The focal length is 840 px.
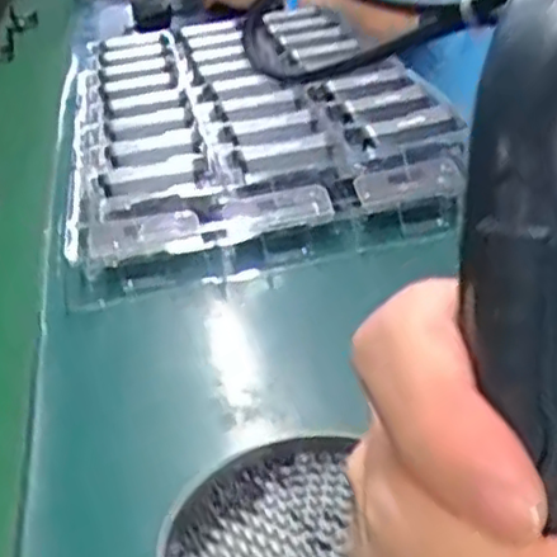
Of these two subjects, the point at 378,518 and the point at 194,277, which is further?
the point at 194,277

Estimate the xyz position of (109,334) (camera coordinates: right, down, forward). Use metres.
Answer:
(-0.104, 0.034, 0.520)

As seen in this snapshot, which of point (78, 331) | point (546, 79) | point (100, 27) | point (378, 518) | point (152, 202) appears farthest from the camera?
point (100, 27)

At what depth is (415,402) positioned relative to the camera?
16.1cm

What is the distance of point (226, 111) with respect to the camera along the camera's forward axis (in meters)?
0.686

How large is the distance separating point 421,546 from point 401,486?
1.2 centimetres

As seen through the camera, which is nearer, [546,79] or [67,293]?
[546,79]

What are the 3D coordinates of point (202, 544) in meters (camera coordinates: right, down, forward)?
(-0.031, 0.107, 0.343)

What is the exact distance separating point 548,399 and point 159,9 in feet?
3.787

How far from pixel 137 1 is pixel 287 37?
19.19 inches

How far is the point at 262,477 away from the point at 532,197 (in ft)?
0.817

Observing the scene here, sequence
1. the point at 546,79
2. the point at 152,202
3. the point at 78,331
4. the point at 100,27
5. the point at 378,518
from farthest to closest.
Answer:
the point at 100,27
the point at 152,202
the point at 78,331
the point at 378,518
the point at 546,79

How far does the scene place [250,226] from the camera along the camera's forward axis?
22.39 inches

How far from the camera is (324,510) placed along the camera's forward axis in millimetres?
351

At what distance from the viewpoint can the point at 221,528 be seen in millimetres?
349

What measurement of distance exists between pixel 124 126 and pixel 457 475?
22.40 inches

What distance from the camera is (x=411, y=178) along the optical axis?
1.914ft

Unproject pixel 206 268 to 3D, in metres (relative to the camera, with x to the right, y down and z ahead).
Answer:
(-0.047, -0.007, 0.543)

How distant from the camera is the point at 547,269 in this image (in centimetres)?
15.1

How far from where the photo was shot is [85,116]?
0.760 m

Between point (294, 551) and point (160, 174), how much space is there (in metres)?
0.316

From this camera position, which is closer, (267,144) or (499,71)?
(499,71)

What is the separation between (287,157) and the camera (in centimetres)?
58.7
